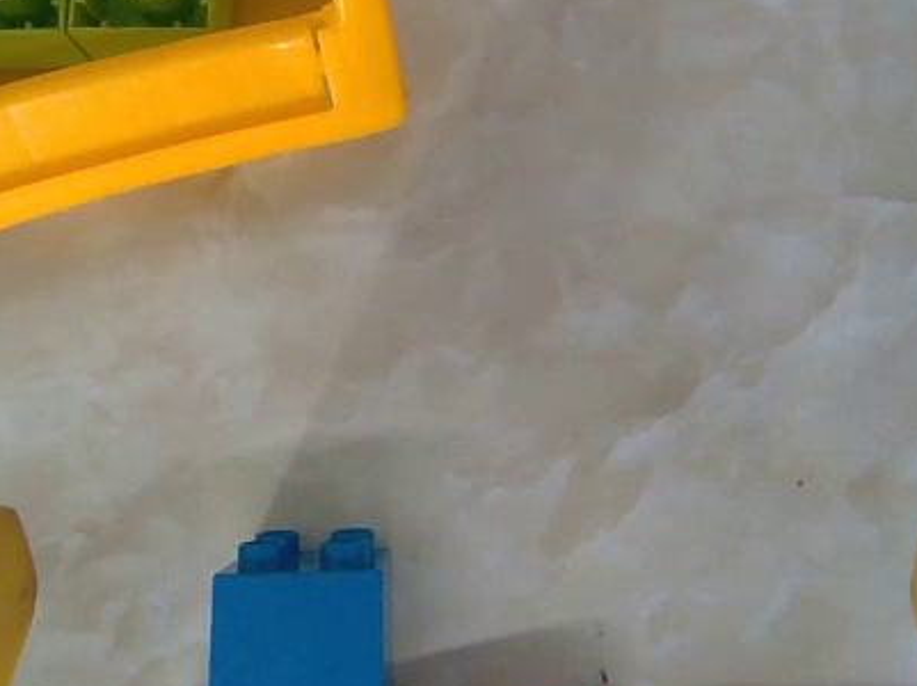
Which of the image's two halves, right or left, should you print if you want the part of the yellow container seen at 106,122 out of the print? right
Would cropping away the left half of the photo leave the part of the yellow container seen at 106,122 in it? no
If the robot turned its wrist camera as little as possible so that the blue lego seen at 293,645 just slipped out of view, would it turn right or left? right
